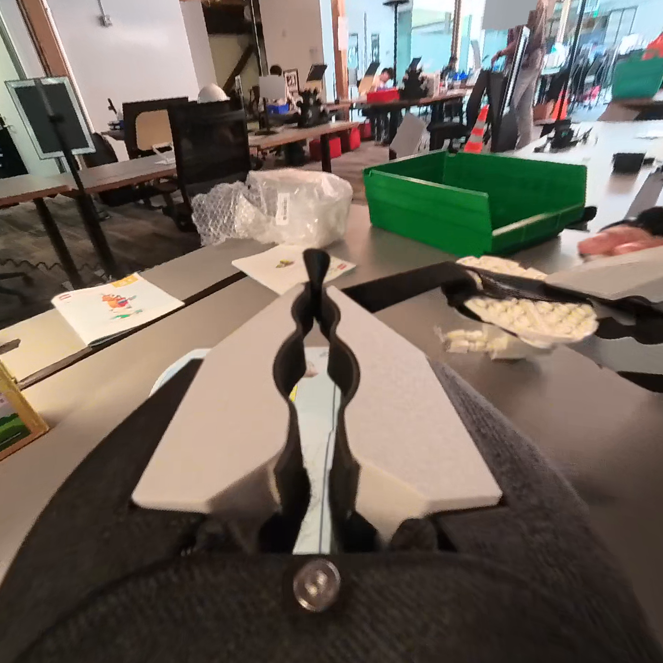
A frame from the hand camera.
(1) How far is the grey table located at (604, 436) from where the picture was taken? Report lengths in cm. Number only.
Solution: 29.3
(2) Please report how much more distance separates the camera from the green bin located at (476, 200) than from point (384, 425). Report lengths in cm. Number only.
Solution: 41.9
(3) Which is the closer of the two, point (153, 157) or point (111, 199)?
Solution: point (111, 199)
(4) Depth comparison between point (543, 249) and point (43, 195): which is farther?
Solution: point (43, 195)
